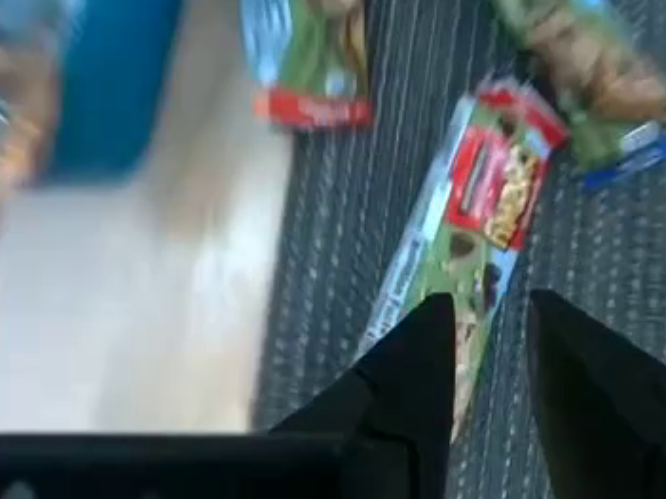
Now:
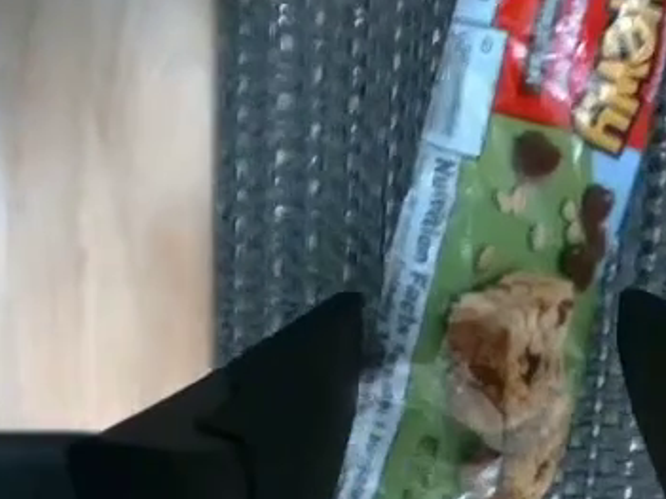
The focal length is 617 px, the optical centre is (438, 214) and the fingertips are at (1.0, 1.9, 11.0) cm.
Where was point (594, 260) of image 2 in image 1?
[489, 306]
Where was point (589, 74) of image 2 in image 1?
[493, 208]
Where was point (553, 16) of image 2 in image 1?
[476, 177]
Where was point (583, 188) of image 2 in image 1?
[485, 264]
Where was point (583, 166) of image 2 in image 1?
[486, 252]
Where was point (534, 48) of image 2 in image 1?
[465, 192]
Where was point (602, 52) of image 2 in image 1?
[500, 198]
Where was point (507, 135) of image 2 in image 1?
[448, 233]
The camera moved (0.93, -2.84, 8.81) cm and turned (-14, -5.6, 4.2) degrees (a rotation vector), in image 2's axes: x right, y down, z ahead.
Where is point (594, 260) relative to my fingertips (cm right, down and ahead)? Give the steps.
Match in image 1: (489, 306)
Lens distortion: small
With the camera's turn undone = (489, 306) rotated by (14, 5.6, -4.2) degrees = (551, 148)
Shift in y = 148 - 260 = -112 px
Pixels from centre = 148 - 214 = -66 px
Depth = (focal length * move down - pixels from centre * move ahead) / shift = (617 * (-2.84) - (-66) * 8.81) / (-112) = (-1752.28 - (-581.46)) / (-112) = -1170.82 / (-112) = 10.5 cm
Right of the camera = (x - centre x) * depth / focal length = (594 - 438) * 10.5 / 617 = 2.7 cm
Down from the camera = (y - centre y) * depth / focal length = (260 - 214) * 10.5 / 617 = 0.8 cm
From the fingertips = (right, down, depth) - fingertips = (2.7, 0.8, 10.5) - (1.0, 1.9, 11.0) = (1.7, -1.1, -0.5) cm
Between the fingers? maybe
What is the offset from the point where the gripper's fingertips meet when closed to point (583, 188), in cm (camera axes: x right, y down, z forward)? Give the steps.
Match in image 1: (485, 264)
Lens distortion: small
With the camera's turn undone = (485, 264) rotated by (14, 5.6, -4.2) degrees = (545, 106)
Shift in y = 106 - 188 = -82 px
Pixels from centre = 106 - 214 = -108 px
Depth = (focal length * move down - pixels from centre * move ahead) / shift = (617 * (-2.84) - (-108) * 8.81) / (-82) = (-1752.28 - (-951.48)) / (-82) = -800.8 / (-82) = 9.8 cm
Right of the camera = (x - centre x) * depth / focal length = (583 - 438) * 9.8 / 617 = 2.3 cm
Down from the camera = (y - centre y) * depth / focal length = (188 - 214) * 9.8 / 617 = -0.4 cm
From the fingertips = (right, down, depth) - fingertips = (2.3, -0.4, 9.8) - (1.0, 1.9, 11.0) = (1.3, -2.3, -1.2) cm
Between the fingers? no
